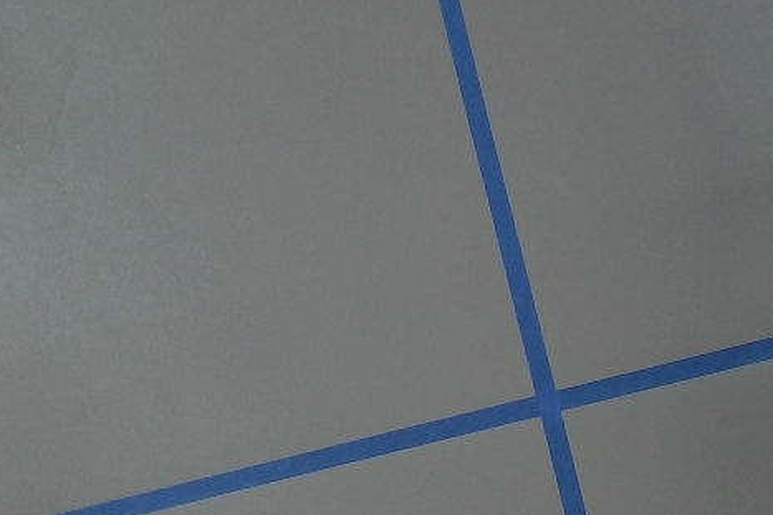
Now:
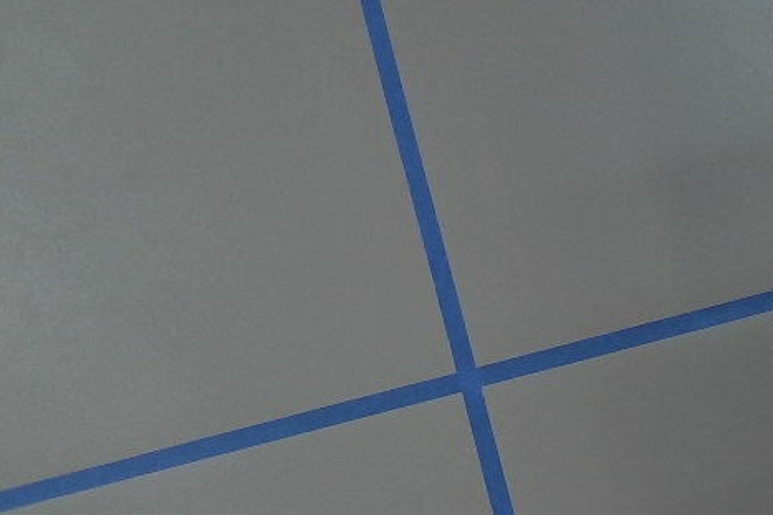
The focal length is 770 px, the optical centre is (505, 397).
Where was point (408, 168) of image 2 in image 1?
[487, 179]
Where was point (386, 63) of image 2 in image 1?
[465, 67]
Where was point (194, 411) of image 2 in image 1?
[268, 431]
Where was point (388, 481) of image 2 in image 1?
[463, 506]
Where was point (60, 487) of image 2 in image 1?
[136, 506]
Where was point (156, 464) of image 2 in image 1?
[231, 484]
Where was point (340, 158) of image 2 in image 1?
[416, 169]
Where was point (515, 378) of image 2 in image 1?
[597, 402]
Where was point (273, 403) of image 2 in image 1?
[348, 424]
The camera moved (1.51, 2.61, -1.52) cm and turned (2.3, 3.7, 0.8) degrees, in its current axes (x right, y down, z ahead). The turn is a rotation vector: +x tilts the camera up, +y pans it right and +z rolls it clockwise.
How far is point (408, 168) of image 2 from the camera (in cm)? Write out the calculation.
Match in image 1: (487, 179)
Lens distortion: small
With the camera's turn undone = (487, 179) rotated by (-2.3, -3.7, -0.8) degrees = (435, 212)
Disparity in y = 212 - 168 = 44 px
Pixels from centre = 212 - 397 = -185 px
Depth = (focal length · move down - pixels from centre · move ahead) / disparity = (770 · 2.61 - (-185) · (-1.52)) / 44 = (2009.7 - 281.2) / 44 = 1728.5 / 44 = 39.3 cm
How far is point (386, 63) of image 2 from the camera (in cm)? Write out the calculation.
Match in image 1: (465, 67)
Lens distortion: small
With the camera's turn undone = (465, 67) rotated by (-2.3, -3.7, -0.8) degrees = (412, 102)
Disparity in y = 102 - 63 = 39 px
Pixels from centre = 102 - 397 = -295 px
Depth = (focal length · move down - pixels from centre · move ahead) / disparity = (770 · 2.61 - (-295) · (-1.52)) / 39 = (2009.7 - 448.4) / 39 = 1561.3 / 39 = 40.0 cm
